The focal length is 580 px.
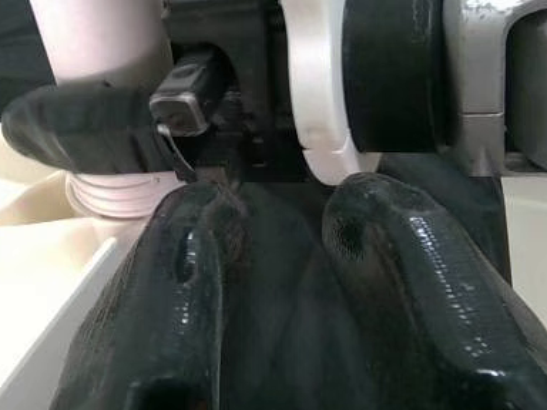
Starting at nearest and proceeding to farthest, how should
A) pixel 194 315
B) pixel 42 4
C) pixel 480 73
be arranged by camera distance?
pixel 194 315, pixel 480 73, pixel 42 4

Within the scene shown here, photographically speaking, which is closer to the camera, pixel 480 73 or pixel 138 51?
pixel 480 73

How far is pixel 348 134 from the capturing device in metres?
0.130

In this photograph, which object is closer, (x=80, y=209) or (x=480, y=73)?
(x=480, y=73)

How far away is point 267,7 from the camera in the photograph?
0.120 meters

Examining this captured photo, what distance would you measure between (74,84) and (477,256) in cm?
13.2

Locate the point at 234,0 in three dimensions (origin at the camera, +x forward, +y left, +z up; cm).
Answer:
(12.0, 0.8, 4.4)

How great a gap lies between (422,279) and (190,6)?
0.088 metres

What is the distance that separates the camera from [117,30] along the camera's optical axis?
0.517 feet

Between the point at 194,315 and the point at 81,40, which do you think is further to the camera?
the point at 81,40

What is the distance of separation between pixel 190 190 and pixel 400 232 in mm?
34

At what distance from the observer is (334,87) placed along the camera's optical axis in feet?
0.392

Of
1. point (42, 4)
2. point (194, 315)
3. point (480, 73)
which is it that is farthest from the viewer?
point (42, 4)

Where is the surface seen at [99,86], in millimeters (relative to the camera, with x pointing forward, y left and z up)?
(161, 50, 34)

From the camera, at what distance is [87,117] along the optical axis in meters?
0.158

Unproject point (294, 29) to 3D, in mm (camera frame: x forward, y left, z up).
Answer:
(115, -4, 36)

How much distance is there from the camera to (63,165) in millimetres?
175

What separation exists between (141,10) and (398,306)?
0.405ft

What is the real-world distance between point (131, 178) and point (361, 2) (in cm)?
9.2

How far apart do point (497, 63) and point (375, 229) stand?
53 mm

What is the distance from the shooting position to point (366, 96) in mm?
125

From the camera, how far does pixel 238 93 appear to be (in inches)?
5.35

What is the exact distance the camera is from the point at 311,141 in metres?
0.128
